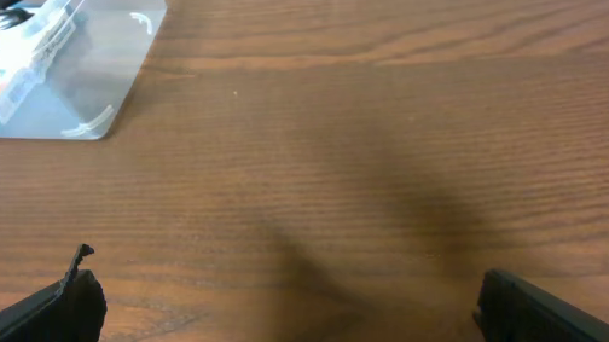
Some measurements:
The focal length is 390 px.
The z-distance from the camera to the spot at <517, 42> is 301 mm.
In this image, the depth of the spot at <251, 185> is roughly 243 mm.
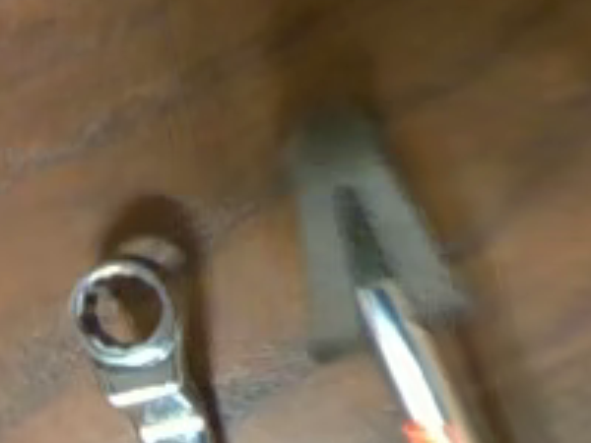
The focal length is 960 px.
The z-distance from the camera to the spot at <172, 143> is 159 mm.
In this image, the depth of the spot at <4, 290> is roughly 164 mm.
